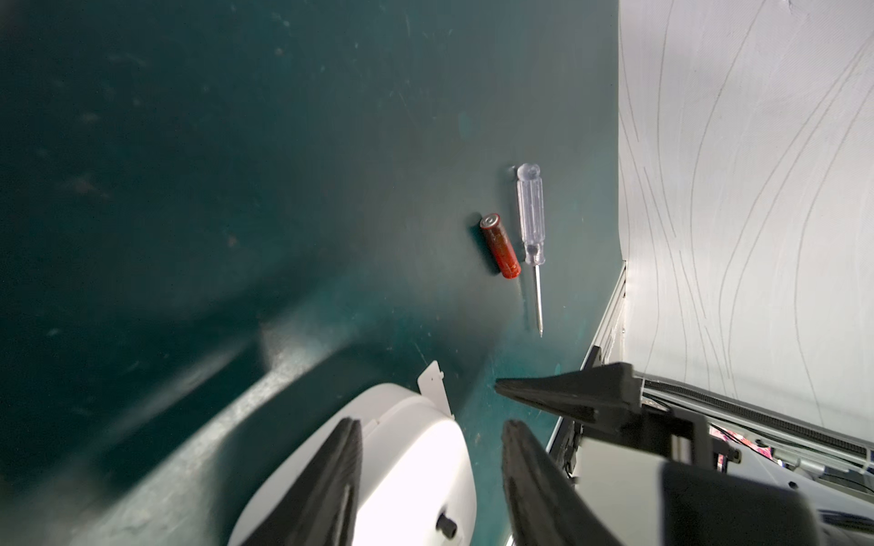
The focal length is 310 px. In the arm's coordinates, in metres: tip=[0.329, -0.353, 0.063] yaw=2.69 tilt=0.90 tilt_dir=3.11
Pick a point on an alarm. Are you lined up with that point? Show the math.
Alarm: pixel (406, 453)
Spot straight below the gripper: (341, 382)
Error right in the image ≈ 0.002 m
Error up in the image ≈ -0.013 m
Image right, in the arm's axes = (cos(yaw), sin(yaw)) = (cos(2.69), sin(2.69)) = (-0.900, 0.436)
Image up, in the arm's axes = (-sin(yaw), cos(yaw)) = (-0.436, -0.900)
Move = error right × image right + error up × image up = 0.002 × (-0.900, 0.436) + (-0.013) × (-0.436, -0.900) = (0.004, 0.013) m
Goal = tip + move = (0.329, -0.353) + (0.004, 0.013) = (0.333, -0.340) m
Length of the move = √(0.004² + 0.013²) = 0.014 m
Lined up (within 0.02 m)? 0.014 < 0.02, so yes
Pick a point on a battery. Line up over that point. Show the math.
Battery: pixel (500, 245)
Spot straight below the gripper: (341, 382)
Error right in the image ≈ 0.114 m
Error up in the image ≈ 0.047 m
Image right, in the arm's axes = (cos(yaw), sin(yaw)) = (cos(2.69), sin(2.69)) = (-0.900, 0.436)
Image up, in the arm's axes = (-sin(yaw), cos(yaw)) = (-0.436, -0.900)
Move = error right × image right + error up × image up = 0.114 × (-0.900, 0.436) + 0.047 × (-0.436, -0.900) = (-0.123, 0.007) m
Goal = tip + move = (0.329, -0.353) + (-0.123, 0.007) = (0.206, -0.346) m
Length of the move = √((-0.123)² + 0.007²) = 0.123 m
Already lined up (within 0.02 m)? 0.123 ≥ 0.02, so no
